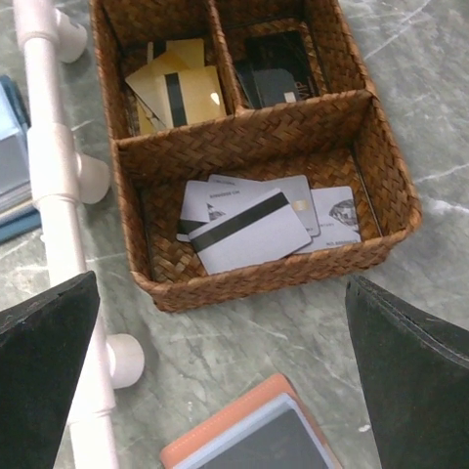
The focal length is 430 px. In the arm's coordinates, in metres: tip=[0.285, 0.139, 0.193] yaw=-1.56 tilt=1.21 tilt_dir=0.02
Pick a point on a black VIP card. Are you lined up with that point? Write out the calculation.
Black VIP card: at (275, 49)
Spot straight below the gripper: (237, 338)
Error right in the picture ≈ 0.038 m
Error up in the picture ≈ 0.267 m
Picture right, in the arm's axes = (cos(yaw), sin(yaw)) = (cos(-1.56), sin(-1.56)) = (0.011, -1.000)
Picture up, in the arm's axes = (-sin(yaw), cos(yaw)) = (1.000, 0.011)
Move = error right × picture right + error up × picture up = 0.038 × (0.011, -1.000) + 0.267 × (1.000, 0.011) = (0.267, -0.035) m
Target = tip + move = (0.285, 0.139) + (0.267, -0.035) = (0.552, 0.104) m
Length of the move = √(0.267² + (-0.035)²) = 0.269 m
Lined up (within 0.02 m)? 0.269 ≥ 0.02, so no
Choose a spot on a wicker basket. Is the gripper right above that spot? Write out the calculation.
Wicker basket: at (320, 137)
Spot straight below the gripper: (237, 338)
Error right in the picture ≈ 0.070 m
Error up in the picture ≈ 0.156 m
Picture right, in the arm's axes = (cos(yaw), sin(yaw)) = (cos(-1.56), sin(-1.56)) = (0.011, -1.000)
Picture up, in the arm's axes = (-sin(yaw), cos(yaw)) = (1.000, 0.011)
Move = error right × picture right + error up × picture up = 0.070 × (0.011, -1.000) + 0.156 × (1.000, 0.011) = (0.157, -0.068) m
Target = tip + move = (0.285, 0.139) + (0.157, -0.068) = (0.442, 0.071) m
Length of the move = √(0.157² + (-0.068)²) = 0.171 m
Lined up (within 0.02 m)? 0.171 ≥ 0.02, so no
